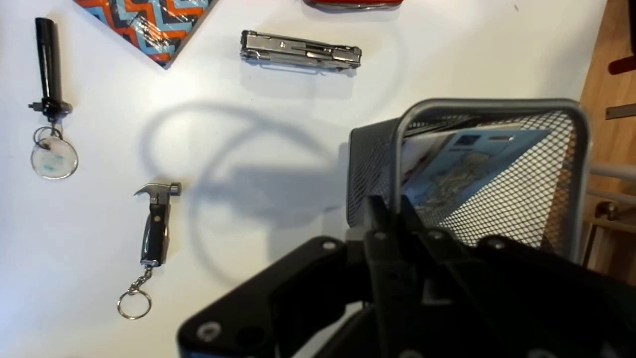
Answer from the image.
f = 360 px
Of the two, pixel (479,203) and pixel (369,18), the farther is pixel (369,18).
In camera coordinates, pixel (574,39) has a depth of 38.1 centimetres.
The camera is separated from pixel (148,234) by 29.0 centimetres.
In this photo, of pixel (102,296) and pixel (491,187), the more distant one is pixel (102,296).
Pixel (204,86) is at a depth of 30.0 centimetres.
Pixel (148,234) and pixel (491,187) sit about 25.0 centimetres from each other.
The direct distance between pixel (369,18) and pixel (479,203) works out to 20.2 centimetres.
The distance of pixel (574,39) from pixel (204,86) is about 37.6 centimetres.
